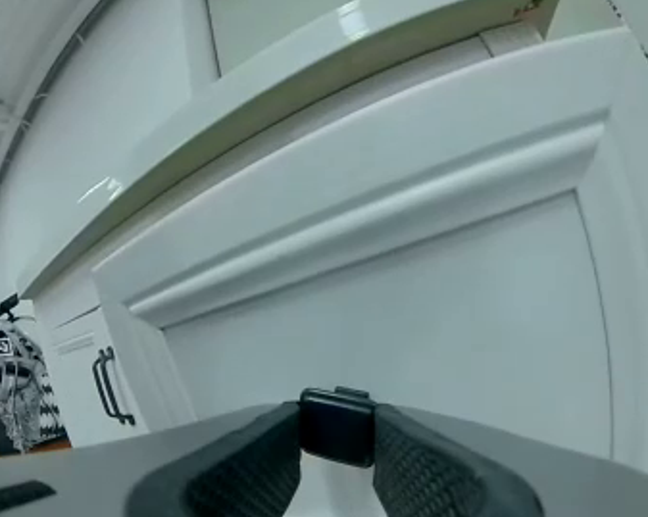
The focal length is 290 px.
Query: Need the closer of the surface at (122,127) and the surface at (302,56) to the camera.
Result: surface at (302,56)
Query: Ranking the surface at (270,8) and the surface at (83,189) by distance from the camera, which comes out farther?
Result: surface at (83,189)
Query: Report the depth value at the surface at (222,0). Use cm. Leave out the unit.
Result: 114.5
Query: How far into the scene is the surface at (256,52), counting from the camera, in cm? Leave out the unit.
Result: 105.8
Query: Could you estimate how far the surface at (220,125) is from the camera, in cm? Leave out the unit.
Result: 24.5
